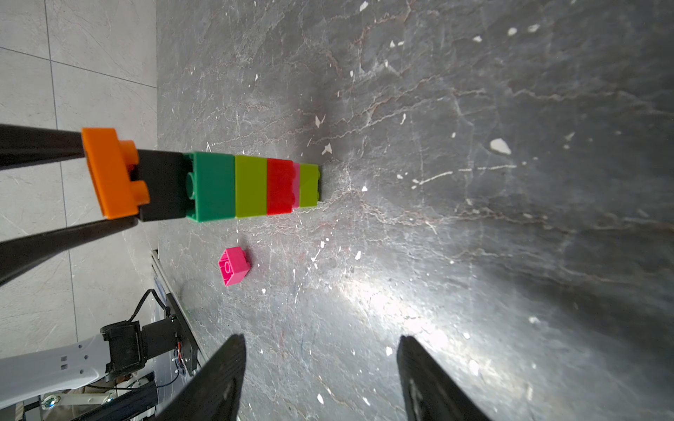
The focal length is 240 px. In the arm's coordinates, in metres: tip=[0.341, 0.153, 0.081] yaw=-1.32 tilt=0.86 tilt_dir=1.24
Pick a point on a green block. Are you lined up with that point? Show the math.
Green block: at (251, 165)
Going straight down, the gripper lands at: (407, 296)
Error right in the picture ≈ -0.060 m
Error up in the picture ≈ 0.073 m
Picture right, in the arm's axes = (cos(yaw), sin(yaw)) = (cos(-1.32), sin(-1.32)) = (0.248, -0.969)
Picture up, in the arm's axes = (-sin(yaw), cos(yaw)) = (0.969, 0.248)
Move = error right × picture right + error up × picture up = -0.060 × (0.248, -0.969) + 0.073 × (0.969, 0.248) = (0.056, 0.076) m
Target = tip + move = (0.341, 0.153) + (0.056, 0.076) = (0.397, 0.229) m
Distance to move = √(0.056² + 0.076²) = 0.094 m
Lined up (within 0.02 m)? 0.094 ≥ 0.02, so no
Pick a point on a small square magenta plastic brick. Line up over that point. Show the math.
Small square magenta plastic brick: at (232, 264)
Going straight down, the gripper lands at: (407, 296)
Error right in the picture ≈ -0.200 m
Error up in the picture ≈ -0.012 m, ignoring height (the point only appears above the landing spot because of the viewpoint)
Picture right, in the arm's axes = (cos(yaw), sin(yaw)) = (cos(-1.32), sin(-1.32)) = (0.248, -0.969)
Picture up, in the arm's axes = (-sin(yaw), cos(yaw)) = (0.969, 0.248)
Move = error right × picture right + error up × picture up = -0.200 × (0.248, -0.969) + (-0.012) × (0.969, 0.248) = (-0.061, 0.191) m
Target = tip + move = (0.341, 0.153) + (-0.061, 0.191) = (0.280, 0.344) m
Distance to move = √((-0.061)² + 0.191²) = 0.201 m
Already lined up (within 0.02 m)? 0.201 ≥ 0.02, so no
